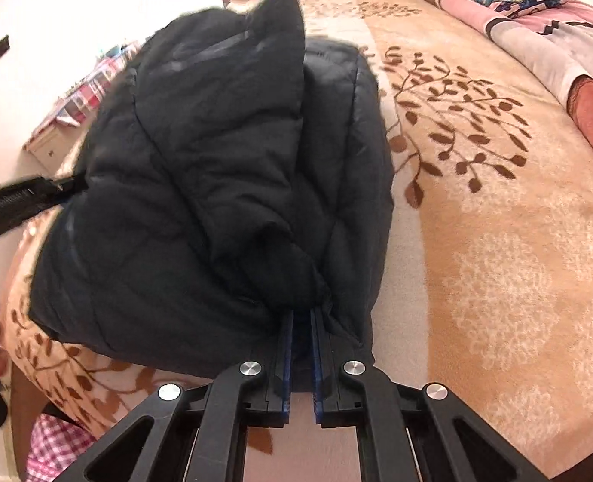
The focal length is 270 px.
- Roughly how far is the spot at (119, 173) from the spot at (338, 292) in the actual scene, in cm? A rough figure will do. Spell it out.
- Thirteen centimetres.
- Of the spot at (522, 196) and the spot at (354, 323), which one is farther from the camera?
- The spot at (522, 196).
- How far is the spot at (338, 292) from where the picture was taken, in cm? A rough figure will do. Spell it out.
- Twelve centimetres.
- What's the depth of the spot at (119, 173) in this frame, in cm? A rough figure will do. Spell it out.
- Eleven centimetres.
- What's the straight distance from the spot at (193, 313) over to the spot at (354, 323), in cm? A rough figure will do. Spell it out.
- Eight centimetres.
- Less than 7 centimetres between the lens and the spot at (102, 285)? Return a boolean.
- False
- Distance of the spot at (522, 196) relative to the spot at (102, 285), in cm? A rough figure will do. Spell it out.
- Thirty-two centimetres.
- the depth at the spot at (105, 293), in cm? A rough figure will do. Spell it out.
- Eleven centimetres.
